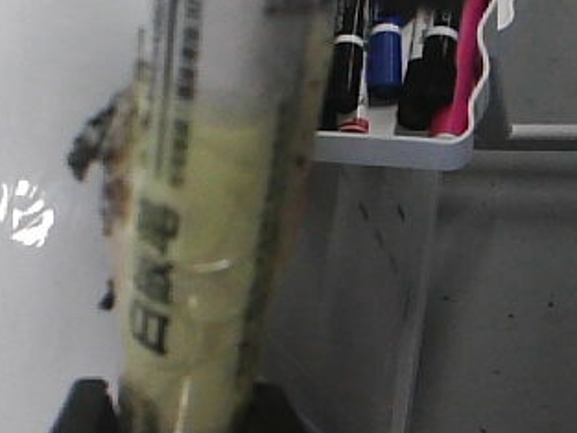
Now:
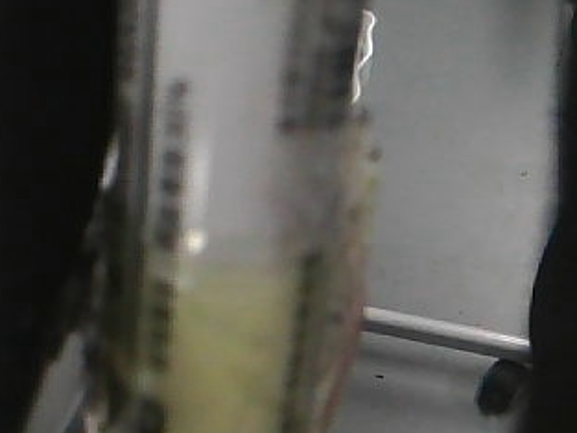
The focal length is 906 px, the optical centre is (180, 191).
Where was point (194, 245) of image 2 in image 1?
moved
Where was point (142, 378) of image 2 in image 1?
moved
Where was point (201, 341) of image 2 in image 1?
moved
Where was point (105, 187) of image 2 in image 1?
moved
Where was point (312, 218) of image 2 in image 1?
moved
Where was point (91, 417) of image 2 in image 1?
on the gripper
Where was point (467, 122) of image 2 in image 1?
out of view
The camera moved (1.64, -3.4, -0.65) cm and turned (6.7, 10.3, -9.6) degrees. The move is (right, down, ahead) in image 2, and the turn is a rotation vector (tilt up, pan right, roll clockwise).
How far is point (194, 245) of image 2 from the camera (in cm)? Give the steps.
In image 1: it moved, so can't triangulate
Depth by eye ≈ 5.9 cm
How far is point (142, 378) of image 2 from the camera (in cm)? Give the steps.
In image 1: it moved, so can't triangulate
Depth by eye ≈ 6.4 cm
